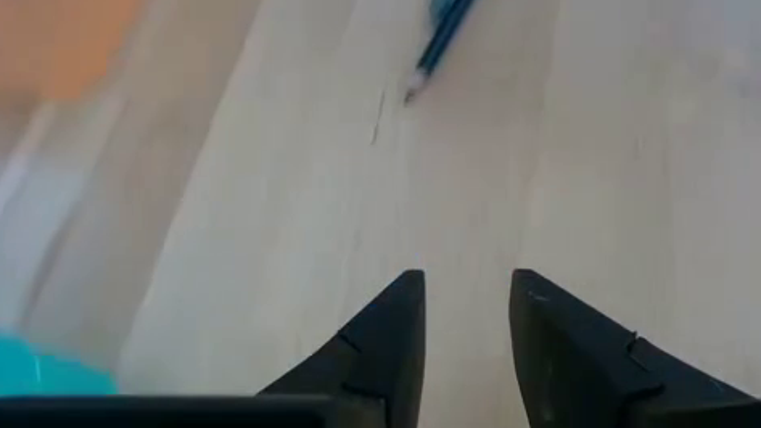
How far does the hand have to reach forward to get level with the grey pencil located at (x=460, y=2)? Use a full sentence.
Measured along the approach axis, the fingertips are short of the grey pencil located at (x=460, y=2) by 154 millimeters.
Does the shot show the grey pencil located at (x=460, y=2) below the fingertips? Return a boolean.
False.
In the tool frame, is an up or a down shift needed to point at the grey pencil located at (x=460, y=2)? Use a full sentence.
In the gripper's frame, the vertical direction toward the grey pencil located at (x=460, y=2) is up.
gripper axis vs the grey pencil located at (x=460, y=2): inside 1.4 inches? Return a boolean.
False
